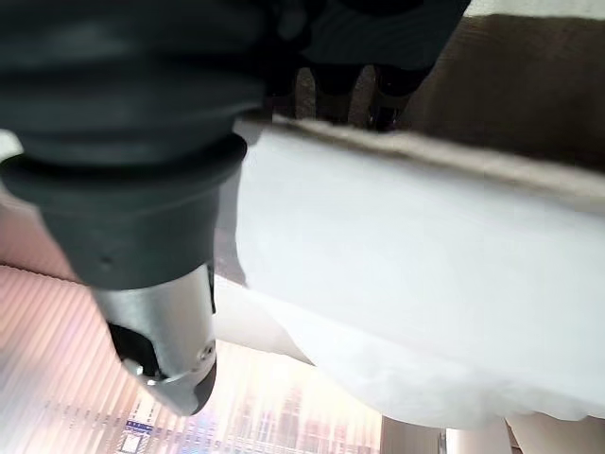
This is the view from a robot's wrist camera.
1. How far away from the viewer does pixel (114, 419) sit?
1.48 meters
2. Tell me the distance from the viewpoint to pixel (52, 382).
1.51 meters
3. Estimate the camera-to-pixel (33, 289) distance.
1.68 meters
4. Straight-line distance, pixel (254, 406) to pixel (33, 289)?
1.39 meters
